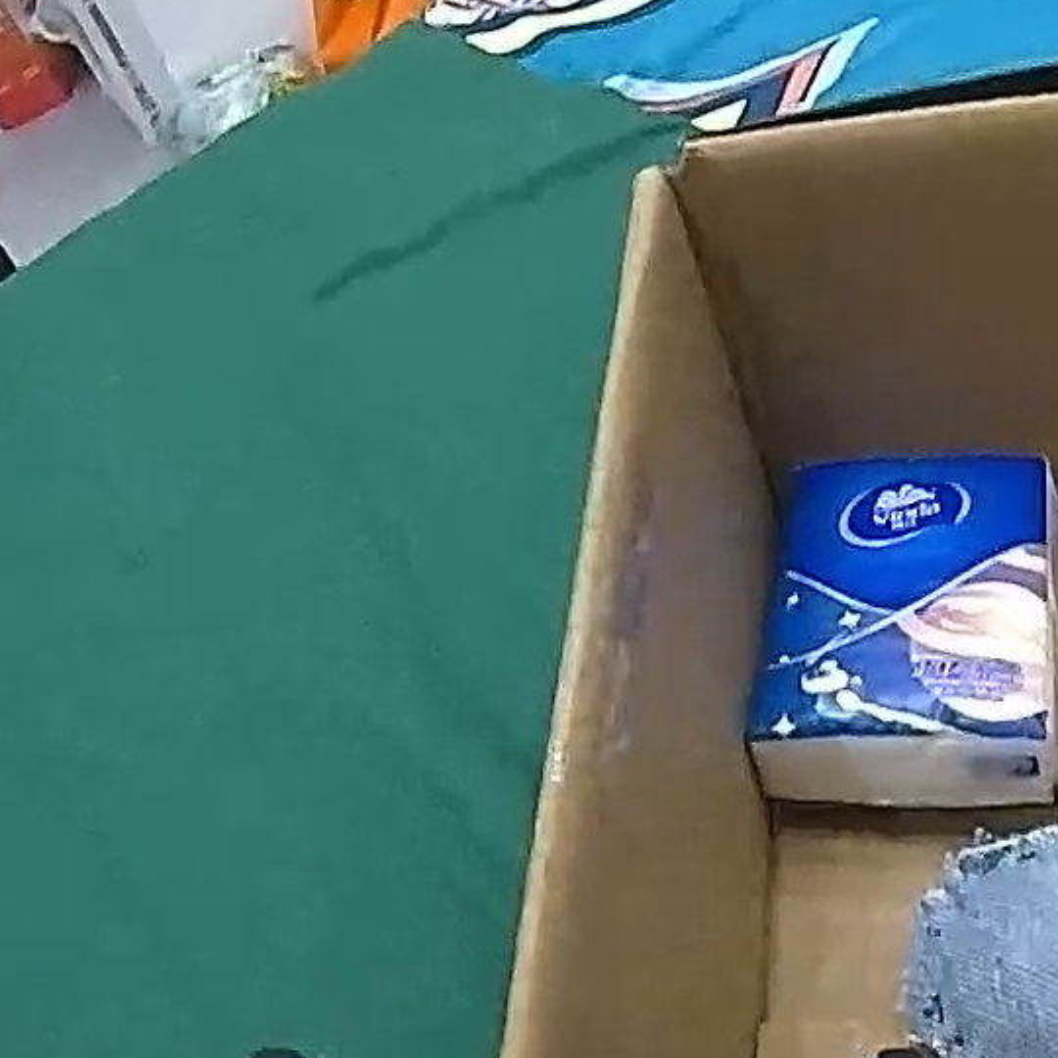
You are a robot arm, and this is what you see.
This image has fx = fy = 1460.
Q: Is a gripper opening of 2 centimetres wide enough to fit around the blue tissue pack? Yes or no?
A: no
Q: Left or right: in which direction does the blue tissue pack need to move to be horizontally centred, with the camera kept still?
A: left
